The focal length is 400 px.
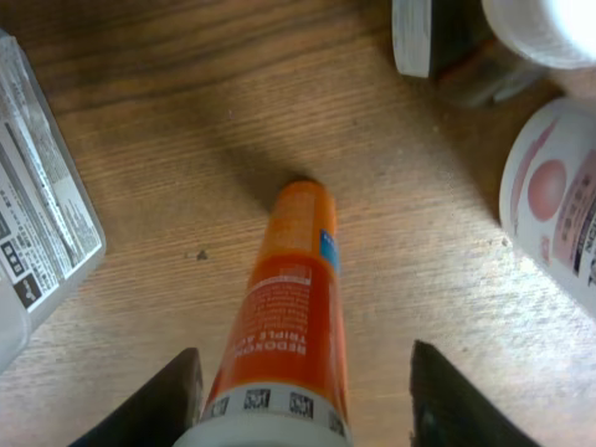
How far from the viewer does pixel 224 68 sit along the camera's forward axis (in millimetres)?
164

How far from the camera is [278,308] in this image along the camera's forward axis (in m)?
0.09

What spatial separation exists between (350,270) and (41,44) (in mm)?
167

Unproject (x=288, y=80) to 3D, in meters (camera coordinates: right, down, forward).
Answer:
(-0.004, -0.059, 0.164)

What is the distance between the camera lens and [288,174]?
17.9 centimetres

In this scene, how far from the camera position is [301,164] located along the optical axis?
17.7cm

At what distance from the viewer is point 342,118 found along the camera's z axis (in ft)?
0.55

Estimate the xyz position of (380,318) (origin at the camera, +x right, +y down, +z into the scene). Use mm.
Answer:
(42, 48, 205)

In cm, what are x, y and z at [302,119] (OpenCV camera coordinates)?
(0.2, -4.4, 17.0)

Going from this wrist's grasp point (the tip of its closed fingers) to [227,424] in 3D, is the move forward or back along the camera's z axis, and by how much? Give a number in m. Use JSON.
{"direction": "back", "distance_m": 0.032}

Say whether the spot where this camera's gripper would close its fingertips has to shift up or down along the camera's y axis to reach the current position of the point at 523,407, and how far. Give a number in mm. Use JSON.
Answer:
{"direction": "down", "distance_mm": 67}

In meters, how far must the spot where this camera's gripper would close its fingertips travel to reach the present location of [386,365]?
0.14

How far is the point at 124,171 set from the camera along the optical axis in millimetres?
183

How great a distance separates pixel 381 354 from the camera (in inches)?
8.40

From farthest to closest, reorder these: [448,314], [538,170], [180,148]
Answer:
[448,314] → [180,148] → [538,170]

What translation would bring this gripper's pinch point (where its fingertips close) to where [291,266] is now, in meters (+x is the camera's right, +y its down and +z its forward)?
(0.000, -0.023, 0.012)

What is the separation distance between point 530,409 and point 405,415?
19.1 centimetres

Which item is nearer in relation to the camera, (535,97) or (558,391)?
(535,97)

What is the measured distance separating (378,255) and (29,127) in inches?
6.14

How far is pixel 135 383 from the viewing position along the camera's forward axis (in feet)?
0.76

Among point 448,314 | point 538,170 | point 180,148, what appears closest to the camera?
point 538,170

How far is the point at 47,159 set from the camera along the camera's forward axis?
159 mm

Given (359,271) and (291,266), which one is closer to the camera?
(291,266)

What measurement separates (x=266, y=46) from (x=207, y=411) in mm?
137

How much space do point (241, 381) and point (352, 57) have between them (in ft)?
0.44

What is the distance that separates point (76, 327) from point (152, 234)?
0.08 m

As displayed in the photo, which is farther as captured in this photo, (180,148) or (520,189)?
(180,148)
